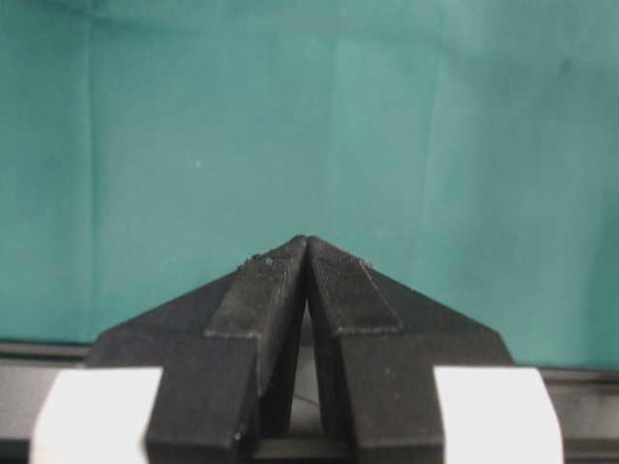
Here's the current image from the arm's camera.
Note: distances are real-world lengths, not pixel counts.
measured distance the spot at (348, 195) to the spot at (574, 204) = 0.167 metres.
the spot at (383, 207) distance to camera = 0.448 metres.
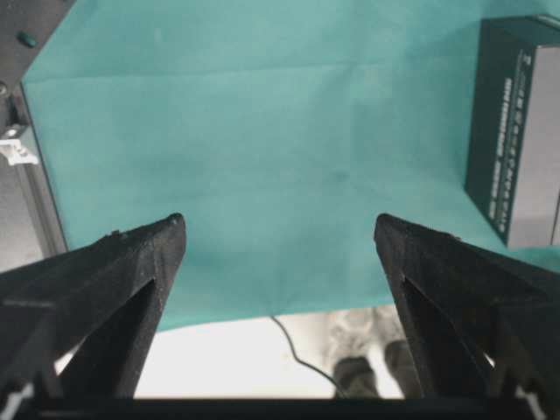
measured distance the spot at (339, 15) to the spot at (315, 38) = 0.022 metres.
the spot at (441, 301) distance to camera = 0.115 metres.
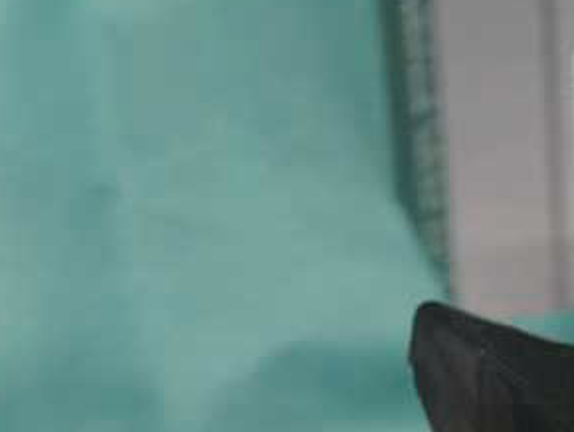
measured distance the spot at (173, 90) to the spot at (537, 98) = 0.130 metres.
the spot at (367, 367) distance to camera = 0.485 metres.
